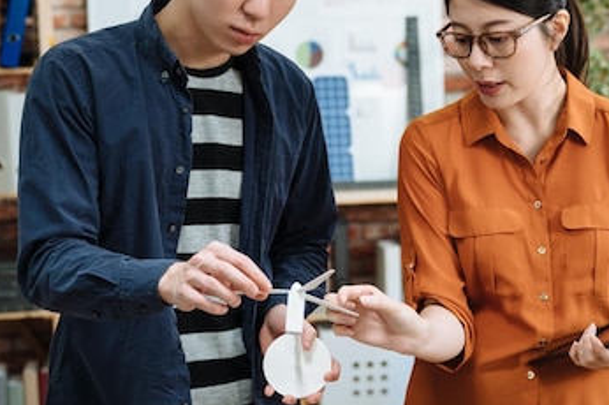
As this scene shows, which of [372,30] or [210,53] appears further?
[372,30]

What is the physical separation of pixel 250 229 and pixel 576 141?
0.54 metres

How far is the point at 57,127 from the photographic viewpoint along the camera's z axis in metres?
1.68

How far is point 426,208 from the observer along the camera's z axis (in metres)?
1.89

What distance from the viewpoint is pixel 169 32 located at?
1.81 metres

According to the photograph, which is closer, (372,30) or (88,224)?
(88,224)

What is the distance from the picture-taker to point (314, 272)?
1952 mm

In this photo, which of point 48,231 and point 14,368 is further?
point 14,368

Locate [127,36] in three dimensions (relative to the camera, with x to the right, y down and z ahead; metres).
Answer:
(-0.27, -0.25, 1.80)

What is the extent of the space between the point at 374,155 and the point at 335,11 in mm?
565

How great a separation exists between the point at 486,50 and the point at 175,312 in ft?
2.06

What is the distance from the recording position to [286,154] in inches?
74.3

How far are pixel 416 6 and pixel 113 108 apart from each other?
113 inches

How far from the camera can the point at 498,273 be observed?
1855 millimetres

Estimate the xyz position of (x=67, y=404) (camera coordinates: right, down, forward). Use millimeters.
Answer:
(-357, 305, 1802)

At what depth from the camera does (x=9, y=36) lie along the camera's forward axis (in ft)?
13.4

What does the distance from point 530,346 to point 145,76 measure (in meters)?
0.73

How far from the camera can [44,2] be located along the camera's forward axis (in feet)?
13.5

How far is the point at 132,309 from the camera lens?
1.55 m

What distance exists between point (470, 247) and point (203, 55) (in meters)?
0.52

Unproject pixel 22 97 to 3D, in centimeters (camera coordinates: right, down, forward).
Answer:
(-96, -36, 407)
